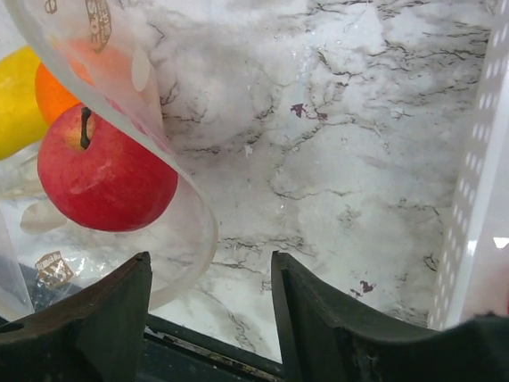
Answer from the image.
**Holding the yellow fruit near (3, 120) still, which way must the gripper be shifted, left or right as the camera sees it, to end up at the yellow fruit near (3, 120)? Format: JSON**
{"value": "left"}

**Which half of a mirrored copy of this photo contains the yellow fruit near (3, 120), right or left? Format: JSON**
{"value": "right"}

